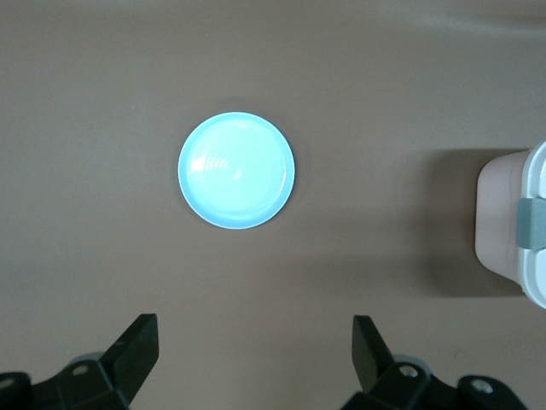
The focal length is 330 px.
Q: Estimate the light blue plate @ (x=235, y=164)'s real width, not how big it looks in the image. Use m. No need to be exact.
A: 0.19 metres
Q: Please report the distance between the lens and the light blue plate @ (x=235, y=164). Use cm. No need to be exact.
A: 54 centimetres
